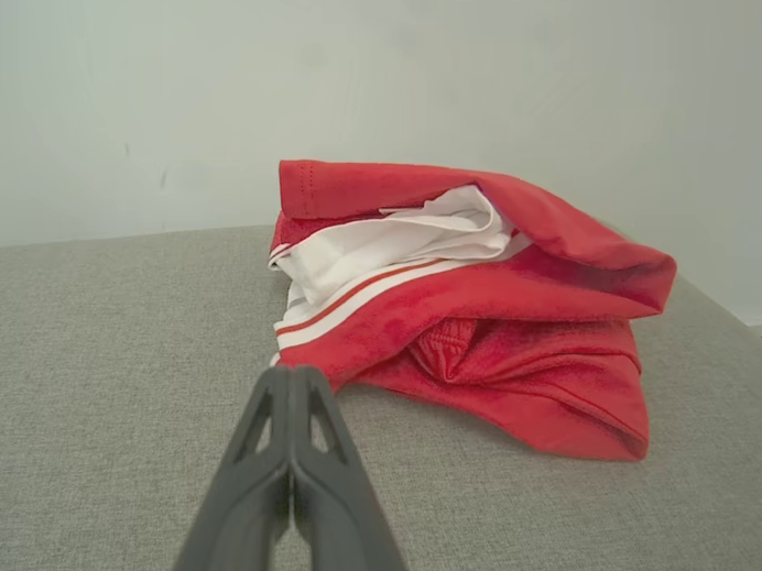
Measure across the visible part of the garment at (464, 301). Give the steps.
Real size: about 11.4 cm
Opposite edges: (447, 405), (485, 173)
Apparent size = sqrt((485 - 447)^2 + (405 - 173)^2) = 235 px
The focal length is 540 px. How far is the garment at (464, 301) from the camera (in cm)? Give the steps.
Depth = focal length * real size / apparent size = 540 * 11.4 / 235 = 26.2 cm
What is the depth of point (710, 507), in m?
0.23
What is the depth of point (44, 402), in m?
0.28
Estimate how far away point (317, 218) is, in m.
0.29
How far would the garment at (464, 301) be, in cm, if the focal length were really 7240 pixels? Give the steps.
Depth = focal length * real size / apparent size = 7240 * 11.4 / 235 = 351.2 cm
